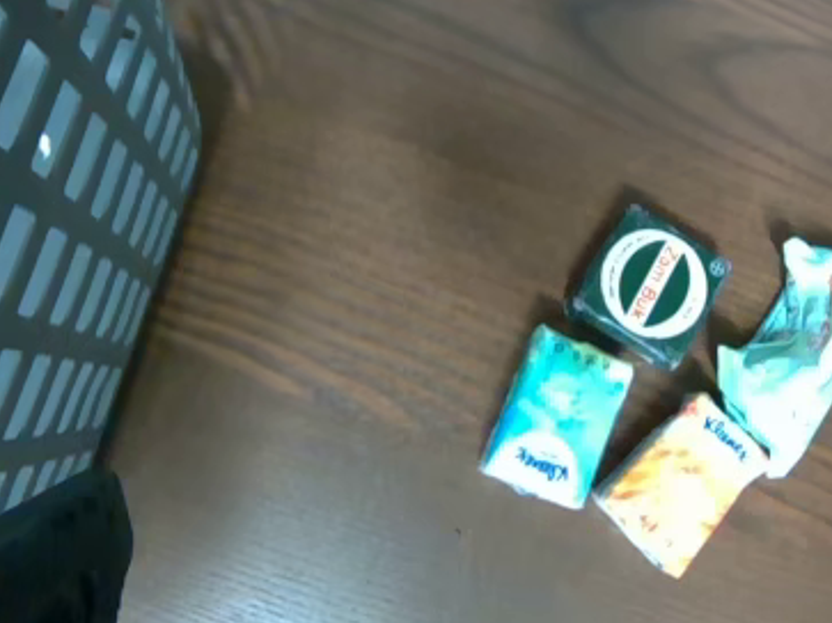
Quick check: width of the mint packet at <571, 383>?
5.1 cm
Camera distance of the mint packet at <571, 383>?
35.8 cm
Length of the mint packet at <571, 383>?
7.6 cm
